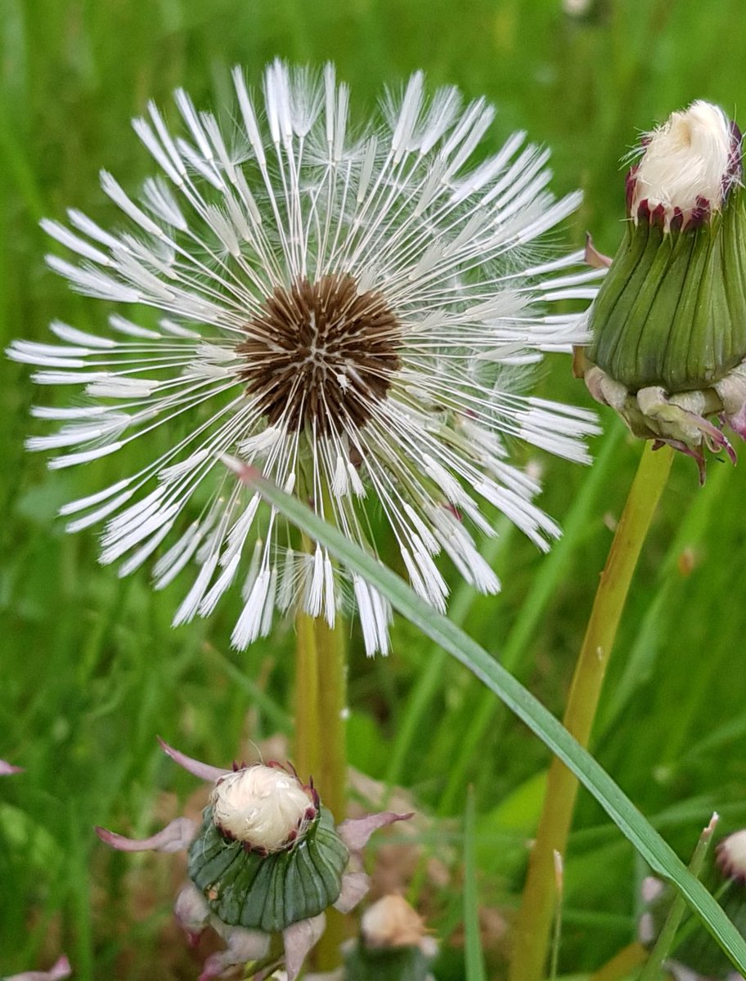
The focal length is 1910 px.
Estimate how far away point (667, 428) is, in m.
0.14
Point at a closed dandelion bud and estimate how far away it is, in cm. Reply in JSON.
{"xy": [267, 852], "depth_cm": 14.4}
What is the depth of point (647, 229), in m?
0.14
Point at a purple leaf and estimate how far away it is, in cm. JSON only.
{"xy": [155, 842], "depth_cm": 14.8}
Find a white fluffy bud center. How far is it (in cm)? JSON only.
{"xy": [685, 161], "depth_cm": 14.0}
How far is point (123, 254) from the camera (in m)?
0.17
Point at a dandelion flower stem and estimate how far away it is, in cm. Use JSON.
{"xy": [324, 736], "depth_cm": 16.6}
